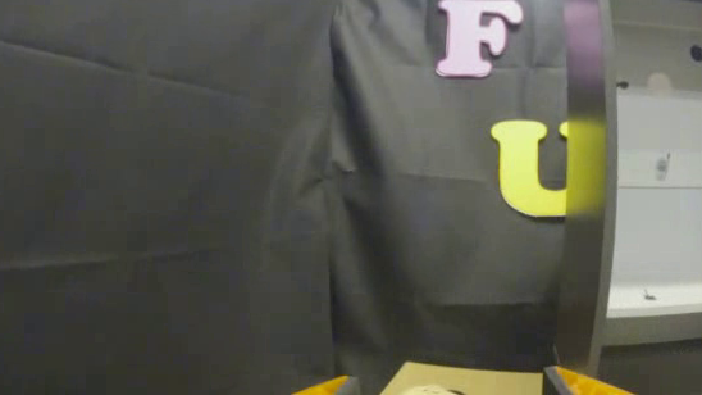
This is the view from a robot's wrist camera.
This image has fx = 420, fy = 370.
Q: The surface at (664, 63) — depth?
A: 57.9 cm
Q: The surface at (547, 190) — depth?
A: 99.9 cm
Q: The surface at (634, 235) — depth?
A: 62.0 cm
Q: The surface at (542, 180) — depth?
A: 104.9 cm
